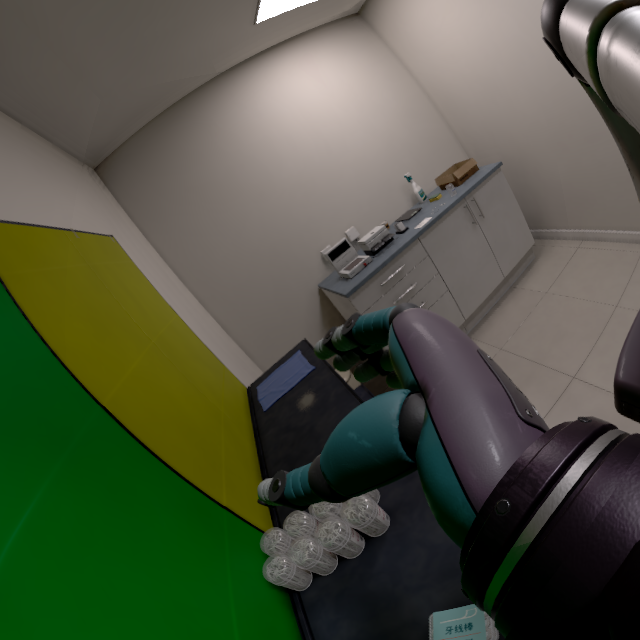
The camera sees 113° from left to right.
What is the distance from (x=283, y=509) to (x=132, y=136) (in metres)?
2.485

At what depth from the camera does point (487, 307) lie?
2287mm

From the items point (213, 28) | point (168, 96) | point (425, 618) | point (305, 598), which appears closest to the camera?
point (425, 618)

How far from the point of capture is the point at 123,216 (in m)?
1.804

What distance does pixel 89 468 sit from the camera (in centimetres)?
32.8

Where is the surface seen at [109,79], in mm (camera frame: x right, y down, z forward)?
(-1104, -1261, 1113)

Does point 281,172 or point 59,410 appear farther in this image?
point 281,172

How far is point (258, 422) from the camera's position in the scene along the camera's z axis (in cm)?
109.7

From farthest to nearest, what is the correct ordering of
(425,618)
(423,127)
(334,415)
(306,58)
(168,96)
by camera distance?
(423,127) > (306,58) > (168,96) > (334,415) > (425,618)

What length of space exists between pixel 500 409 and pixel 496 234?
97.93 inches

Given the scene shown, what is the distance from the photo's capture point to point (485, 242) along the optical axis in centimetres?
209.6

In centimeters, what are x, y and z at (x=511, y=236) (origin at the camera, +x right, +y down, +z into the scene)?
(148.5, -64.8, 216.0)

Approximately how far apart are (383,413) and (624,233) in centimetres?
276.8

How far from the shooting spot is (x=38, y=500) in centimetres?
21.6

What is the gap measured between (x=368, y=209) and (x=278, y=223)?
717 mm

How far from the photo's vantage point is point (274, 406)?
3.675 ft

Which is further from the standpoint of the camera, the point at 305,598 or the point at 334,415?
the point at 334,415

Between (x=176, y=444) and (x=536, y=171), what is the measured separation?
288.4 cm

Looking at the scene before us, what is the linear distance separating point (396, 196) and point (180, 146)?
171.8 cm

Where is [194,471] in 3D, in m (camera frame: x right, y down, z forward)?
(-0.250, 0.302, 0.565)

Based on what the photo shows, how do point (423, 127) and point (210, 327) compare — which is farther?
point (423, 127)

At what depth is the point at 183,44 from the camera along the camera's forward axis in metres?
1.275

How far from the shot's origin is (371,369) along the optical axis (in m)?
0.217
